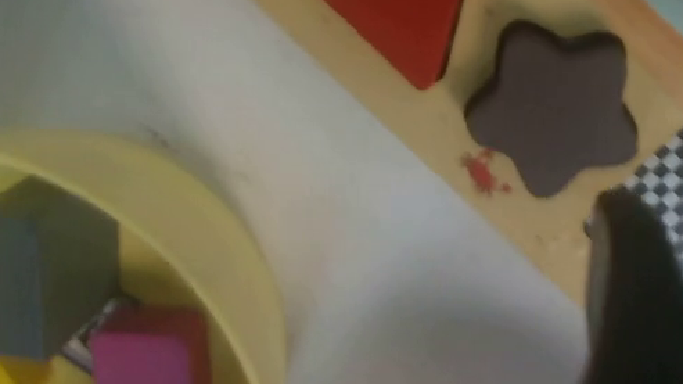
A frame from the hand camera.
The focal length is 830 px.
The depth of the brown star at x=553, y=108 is 17.2 cm.
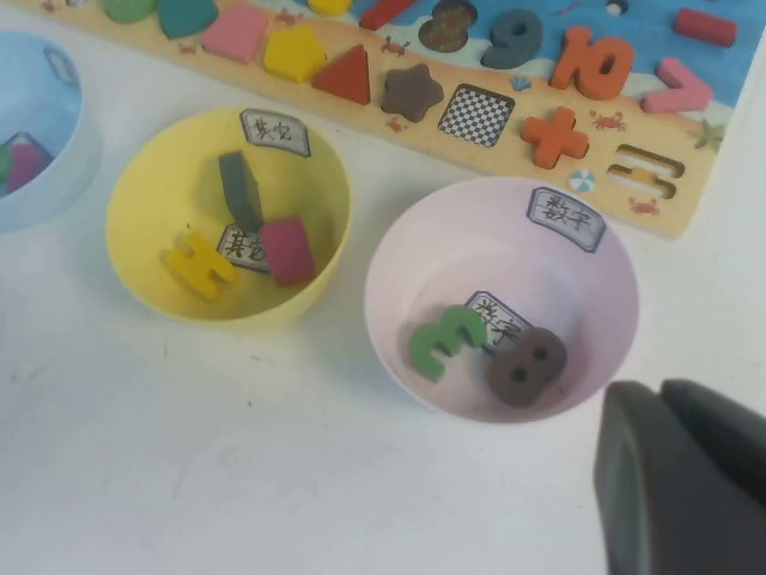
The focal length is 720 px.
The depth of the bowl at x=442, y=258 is 36.5 cm.
